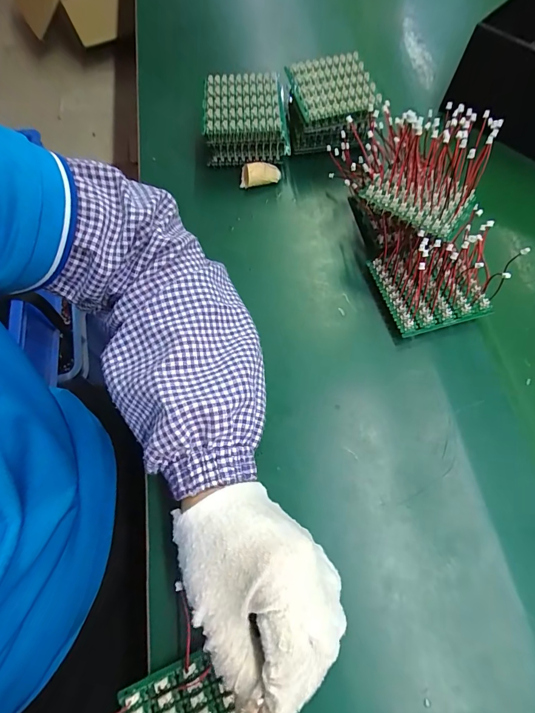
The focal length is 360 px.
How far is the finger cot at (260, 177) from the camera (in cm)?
38.2
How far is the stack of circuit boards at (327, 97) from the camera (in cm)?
39.4
